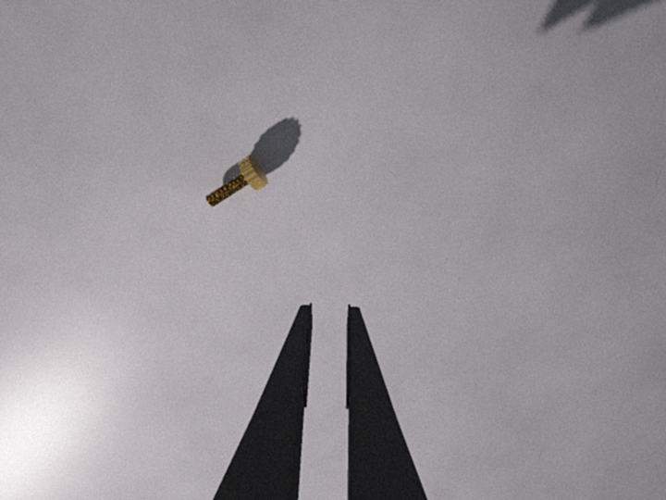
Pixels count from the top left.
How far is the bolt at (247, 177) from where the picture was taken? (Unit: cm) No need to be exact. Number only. 18
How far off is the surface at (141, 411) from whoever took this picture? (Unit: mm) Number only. 240
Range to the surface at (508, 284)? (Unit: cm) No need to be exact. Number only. 21
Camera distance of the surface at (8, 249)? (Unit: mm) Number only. 202
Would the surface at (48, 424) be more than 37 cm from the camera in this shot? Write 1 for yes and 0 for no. 0
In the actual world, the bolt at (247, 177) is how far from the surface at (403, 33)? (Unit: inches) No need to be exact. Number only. 3
